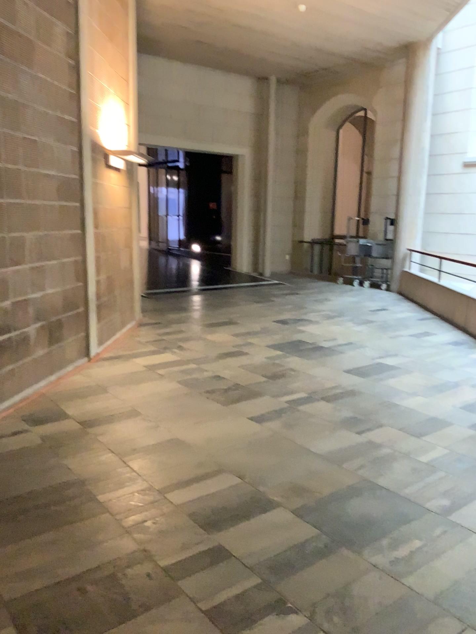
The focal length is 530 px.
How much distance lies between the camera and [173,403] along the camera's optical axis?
14.0ft

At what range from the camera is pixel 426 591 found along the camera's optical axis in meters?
2.17

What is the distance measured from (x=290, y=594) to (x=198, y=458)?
1.29 m

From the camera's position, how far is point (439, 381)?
4.87 m

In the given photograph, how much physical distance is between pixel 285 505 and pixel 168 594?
0.86 metres

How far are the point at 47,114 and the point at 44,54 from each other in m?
0.46

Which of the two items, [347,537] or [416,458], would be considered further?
[416,458]

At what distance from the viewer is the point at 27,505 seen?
2.74 m

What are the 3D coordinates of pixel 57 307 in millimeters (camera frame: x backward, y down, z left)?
(-4762, -72, 1635)

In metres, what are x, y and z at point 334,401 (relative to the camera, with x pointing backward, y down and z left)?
(-4.35, 0.71, -0.79)

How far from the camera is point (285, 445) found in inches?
138

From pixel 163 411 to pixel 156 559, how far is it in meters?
1.80

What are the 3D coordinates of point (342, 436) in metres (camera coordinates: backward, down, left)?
(-3.68, 0.84, -0.72)

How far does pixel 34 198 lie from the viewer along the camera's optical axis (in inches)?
168

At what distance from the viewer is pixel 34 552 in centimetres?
237

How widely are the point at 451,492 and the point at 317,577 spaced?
1101 mm

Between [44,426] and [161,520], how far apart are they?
1.51m

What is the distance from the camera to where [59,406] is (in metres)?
4.11

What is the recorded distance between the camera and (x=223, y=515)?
2.68 meters
